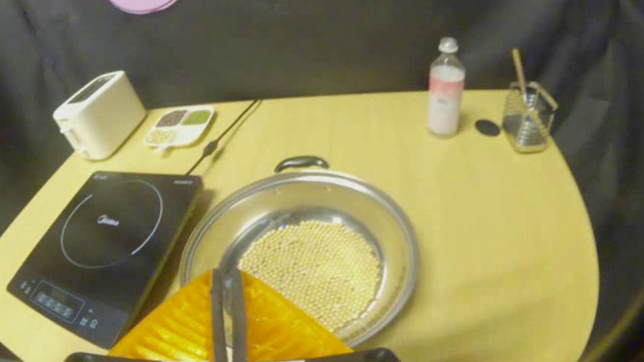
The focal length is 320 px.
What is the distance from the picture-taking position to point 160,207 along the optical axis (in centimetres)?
40.6

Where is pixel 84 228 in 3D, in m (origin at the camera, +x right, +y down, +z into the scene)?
(-0.342, 0.094, 0.362)

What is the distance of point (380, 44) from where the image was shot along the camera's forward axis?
60.5cm

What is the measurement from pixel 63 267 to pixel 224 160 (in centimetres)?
36.2

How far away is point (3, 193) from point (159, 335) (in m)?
0.969

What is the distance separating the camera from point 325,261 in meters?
0.404

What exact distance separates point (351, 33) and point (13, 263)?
866mm

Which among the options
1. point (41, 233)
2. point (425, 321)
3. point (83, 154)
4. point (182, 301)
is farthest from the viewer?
point (83, 154)

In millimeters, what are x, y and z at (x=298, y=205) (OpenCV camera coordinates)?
(-33, 39, 442)

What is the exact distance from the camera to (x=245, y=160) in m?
0.568

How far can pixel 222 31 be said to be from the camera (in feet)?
1.908

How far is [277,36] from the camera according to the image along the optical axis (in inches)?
23.48

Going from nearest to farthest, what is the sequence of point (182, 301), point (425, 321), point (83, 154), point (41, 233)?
point (182, 301) < point (425, 321) < point (41, 233) < point (83, 154)

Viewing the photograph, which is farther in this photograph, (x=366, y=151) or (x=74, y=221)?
(x=366, y=151)

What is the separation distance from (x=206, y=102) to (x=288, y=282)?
1.847 feet

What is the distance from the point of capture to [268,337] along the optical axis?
93 mm

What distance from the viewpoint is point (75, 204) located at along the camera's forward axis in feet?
1.311

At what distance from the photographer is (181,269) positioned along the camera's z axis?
1.015 ft

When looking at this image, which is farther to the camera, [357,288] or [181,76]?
[181,76]

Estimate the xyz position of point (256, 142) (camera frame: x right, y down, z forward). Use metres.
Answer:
(-0.130, -0.086, 0.607)

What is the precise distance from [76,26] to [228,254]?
682 millimetres

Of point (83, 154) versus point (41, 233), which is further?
point (83, 154)
